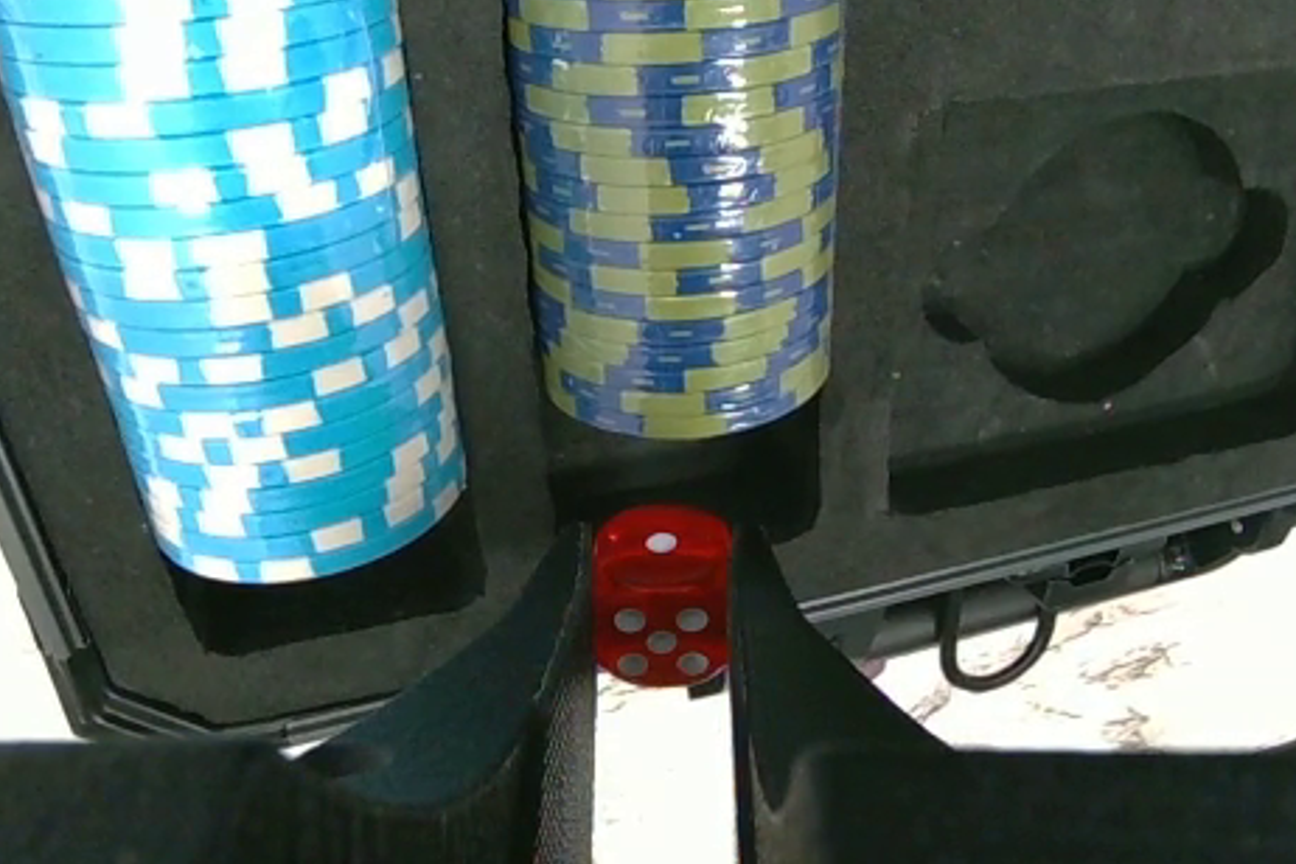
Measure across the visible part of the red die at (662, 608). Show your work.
True size ≈ 2.4 cm
Opposite edges: (662, 503), (662, 685)
Apparent size = 685 - 503 = 182 px
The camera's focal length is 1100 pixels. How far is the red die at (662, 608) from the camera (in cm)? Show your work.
Depth = focal length * true size / apparent size = 1100 * 2.4 / 182 = 14.5 cm
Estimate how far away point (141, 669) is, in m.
0.150
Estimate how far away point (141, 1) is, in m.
0.096
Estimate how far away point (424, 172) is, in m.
0.126
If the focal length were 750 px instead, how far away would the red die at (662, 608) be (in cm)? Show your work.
Depth = focal length * true size / apparent size = 750 * 2.4 / 182 = 9.9 cm
